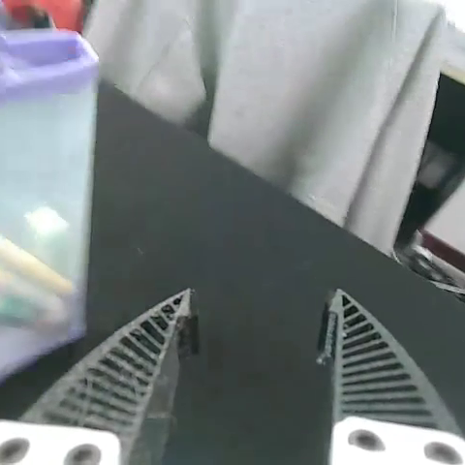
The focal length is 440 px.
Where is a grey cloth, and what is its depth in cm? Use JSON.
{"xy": [312, 91], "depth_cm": 59.6}
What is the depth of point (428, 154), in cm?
170.6
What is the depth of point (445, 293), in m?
0.495
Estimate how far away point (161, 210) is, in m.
0.461
